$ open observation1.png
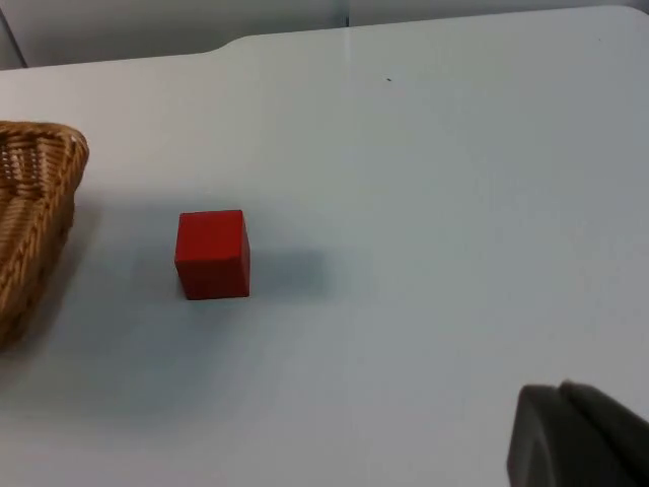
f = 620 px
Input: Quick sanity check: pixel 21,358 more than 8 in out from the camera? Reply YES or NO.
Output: YES.
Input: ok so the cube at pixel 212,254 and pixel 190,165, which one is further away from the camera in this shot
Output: pixel 190,165
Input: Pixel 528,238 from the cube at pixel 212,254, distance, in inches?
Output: Approximately 10.2 in.
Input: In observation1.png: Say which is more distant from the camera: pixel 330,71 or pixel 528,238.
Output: Pixel 330,71 is the farther one.
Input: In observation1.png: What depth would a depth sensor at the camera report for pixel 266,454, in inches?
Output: Its depth is about 15.6 in.
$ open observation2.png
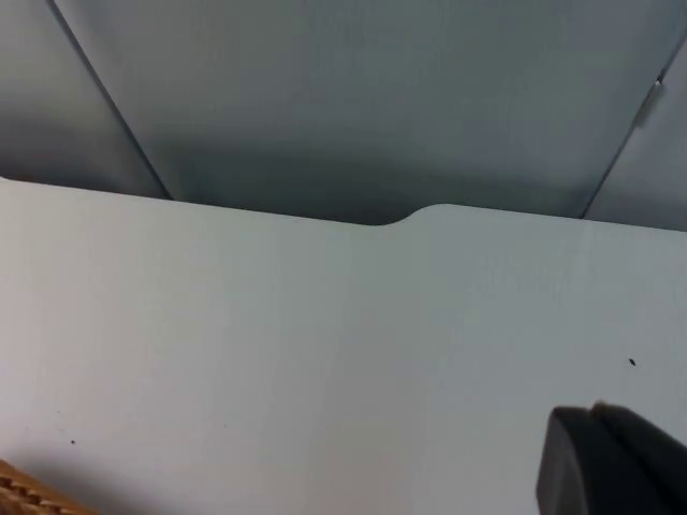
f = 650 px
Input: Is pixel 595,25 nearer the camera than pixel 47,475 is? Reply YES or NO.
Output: YES.
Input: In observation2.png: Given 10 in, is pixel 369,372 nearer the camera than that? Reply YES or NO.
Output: NO.
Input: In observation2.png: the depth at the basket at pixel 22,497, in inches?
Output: That's 16.9 in.
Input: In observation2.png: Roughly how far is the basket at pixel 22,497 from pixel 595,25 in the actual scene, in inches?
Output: approx 18.8 in
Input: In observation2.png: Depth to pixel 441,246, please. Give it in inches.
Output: Depth: 21.4 in.
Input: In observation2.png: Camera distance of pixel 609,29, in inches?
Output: Somewhere near 16.5 in.
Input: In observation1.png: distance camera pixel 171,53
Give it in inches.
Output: 31.3 in, roughly.
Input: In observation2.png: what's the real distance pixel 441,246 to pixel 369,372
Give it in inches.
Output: Roughly 4.9 in.
